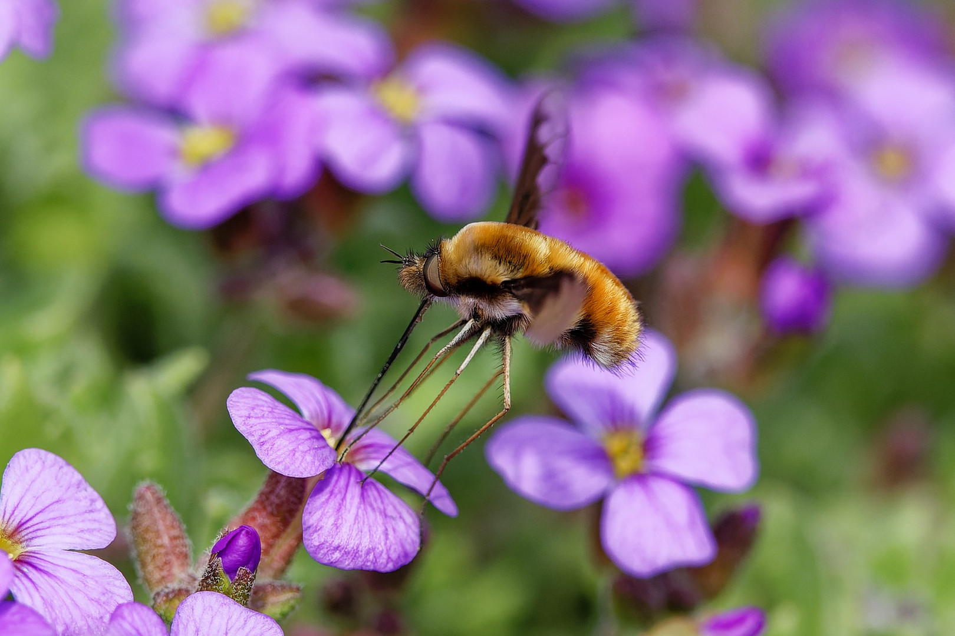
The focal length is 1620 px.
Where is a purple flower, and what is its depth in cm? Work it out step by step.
Location: (631, 458)
Opposite edges: (503, 427), (750, 484)
Span in pixels = sqrt((750 - 503)**2 + (484 - 427)**2) = 253 px
Actual span ~ 1.5 cm
Depth = focal length * actual span / span in pixels = 1620 * 1.5 / 253 = 9.6 cm
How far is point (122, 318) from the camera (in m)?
0.135
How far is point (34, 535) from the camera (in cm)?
8.0
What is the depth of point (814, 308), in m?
0.116
